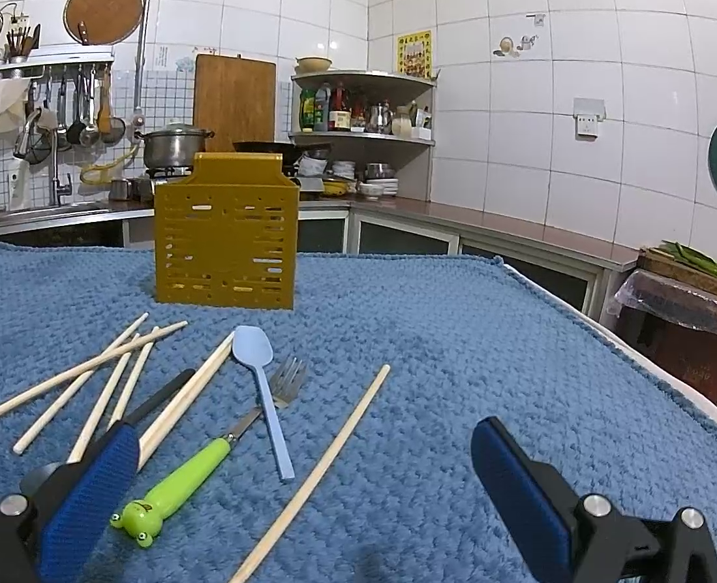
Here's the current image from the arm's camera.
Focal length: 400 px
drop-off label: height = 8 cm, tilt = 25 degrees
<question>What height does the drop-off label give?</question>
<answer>8 cm</answer>
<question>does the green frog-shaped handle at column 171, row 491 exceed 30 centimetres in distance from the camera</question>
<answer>no</answer>
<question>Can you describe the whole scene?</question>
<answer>This is a kitchen where a table covered with a textured blue cloth holds chopsticks, a fork, a spoon and a slotted holder. Behind it, a counter runs along tiled walls, with a pot, a cutting board, hanging utensils and corner shelves of bottles. Two gripper fingers with blue pads reach in from the bottom of the picture.</answer>
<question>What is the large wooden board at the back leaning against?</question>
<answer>The wooden board is leaning against the tiled wall.</answer>
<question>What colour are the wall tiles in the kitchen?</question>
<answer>The wall tiles are white.</answer>
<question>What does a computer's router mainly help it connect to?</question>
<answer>A network, such as the internet</answer>
